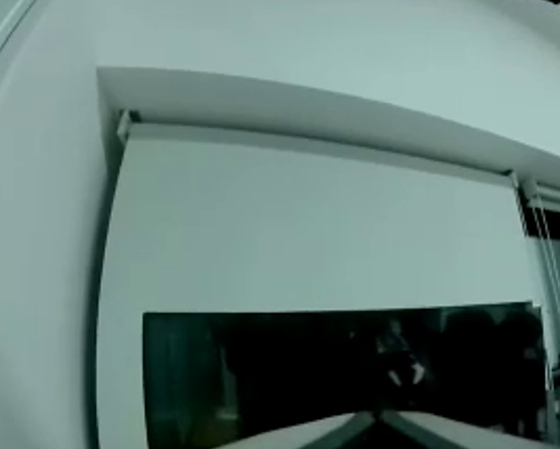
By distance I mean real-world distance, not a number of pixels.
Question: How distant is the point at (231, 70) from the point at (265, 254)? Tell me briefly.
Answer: Somewhere around 44.3 cm.

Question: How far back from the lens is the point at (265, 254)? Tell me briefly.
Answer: Somewhere near 75.1 cm.

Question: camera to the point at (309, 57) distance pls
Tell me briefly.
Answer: Depth: 80.3 cm.

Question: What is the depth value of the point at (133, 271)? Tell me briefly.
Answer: About 70.0 cm.

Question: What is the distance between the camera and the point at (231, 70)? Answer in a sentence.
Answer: It's 74.2 cm away.

